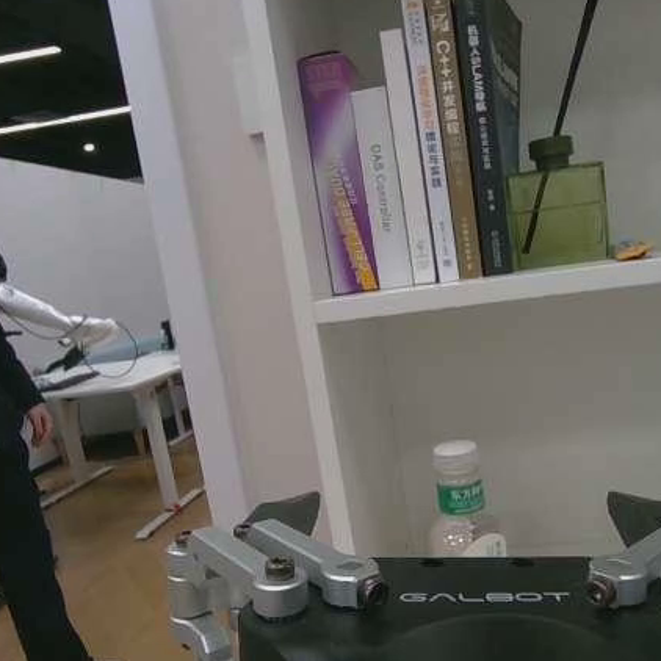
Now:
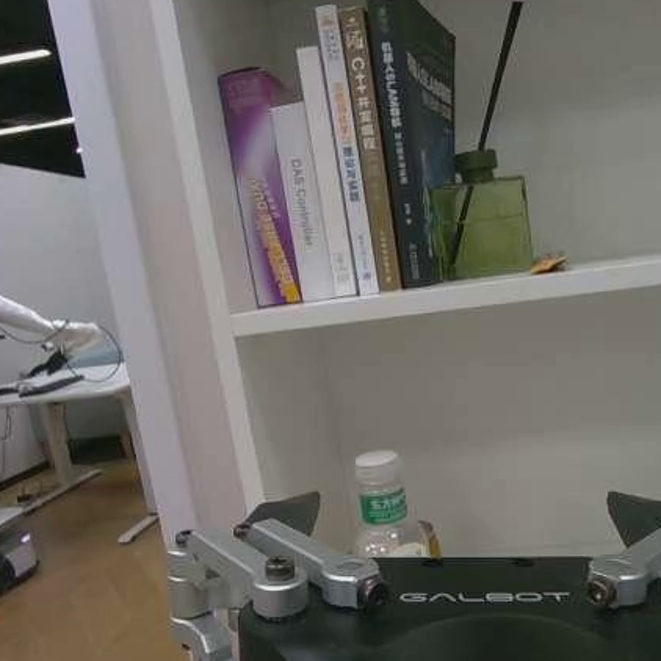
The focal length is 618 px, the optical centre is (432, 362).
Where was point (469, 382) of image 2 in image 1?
[528, 374]
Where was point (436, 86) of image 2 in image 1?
[507, 73]
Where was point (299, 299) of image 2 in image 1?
[376, 287]
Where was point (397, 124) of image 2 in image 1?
[481, 108]
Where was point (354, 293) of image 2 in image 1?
[433, 281]
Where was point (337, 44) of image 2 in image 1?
[421, 27]
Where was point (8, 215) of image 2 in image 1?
[22, 212]
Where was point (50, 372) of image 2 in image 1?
[67, 367]
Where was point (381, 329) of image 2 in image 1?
[440, 320]
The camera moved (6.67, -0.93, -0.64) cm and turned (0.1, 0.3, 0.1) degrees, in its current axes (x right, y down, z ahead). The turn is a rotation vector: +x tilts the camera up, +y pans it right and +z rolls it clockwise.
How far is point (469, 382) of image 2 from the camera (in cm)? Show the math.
Match in image 1: (528, 374)
Lens distortion: small
With the camera's turn undone = (528, 374) rotated by (-0.1, -0.3, -0.1) degrees = (525, 375)
Shift in x = 525 - 469 = 56 px
Pixels from centre = 525 - 432 = 93 px
Depth = (focal length * move right - pixels from centre * move ahead) / shift = (618 * 6.67 - 93 * (-0.64)) / 56 = (4122.06 - (-59.52)) / 56 = 4181.58 / 56 = 74.7 cm
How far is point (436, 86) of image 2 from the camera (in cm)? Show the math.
Match in image 1: (507, 73)
Lens distortion: small
With the camera's turn undone = (507, 73) rotated by (-0.1, -0.3, -0.1) degrees = (503, 74)
Shift in x = 503 - 436 = 67 px
Pixels from centre = 503 - 432 = 71 px
Depth = (focal length * move right - pixels from centre * move ahead) / shift = (618 * 6.67 - 71 * (-0.64)) / 67 = (4122.06 - (-45.44)) / 67 = 4167.5 / 67 = 62.2 cm
